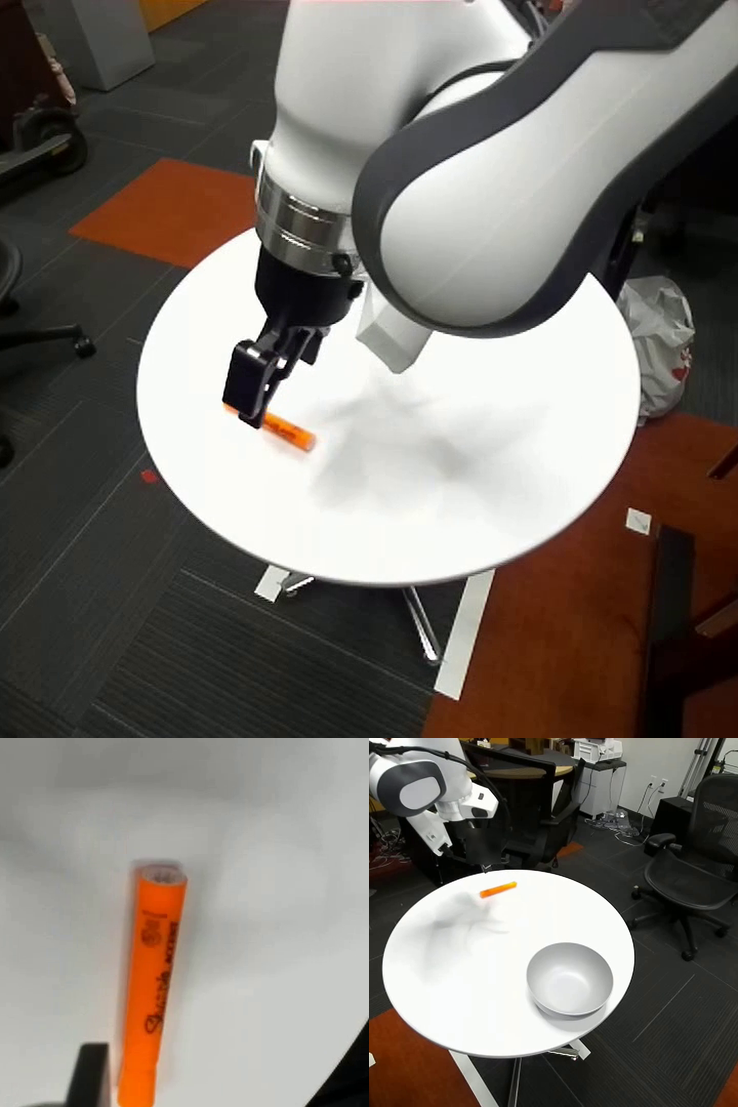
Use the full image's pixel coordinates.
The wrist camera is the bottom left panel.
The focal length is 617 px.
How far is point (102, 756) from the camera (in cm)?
21.1
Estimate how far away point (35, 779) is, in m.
0.21
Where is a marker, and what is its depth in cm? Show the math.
Pixel: (150, 986)
Edges: (126, 986), (169, 989)
Size in pixels = sqrt((169 - 126)^2 + (989 - 986)^2) = 43 px
True size: about 1.7 cm
Distance from the camera = focal length * true size / size in pixels = 617 * 1.7 / 43 = 24.4 cm
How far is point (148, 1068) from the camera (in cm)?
27.0
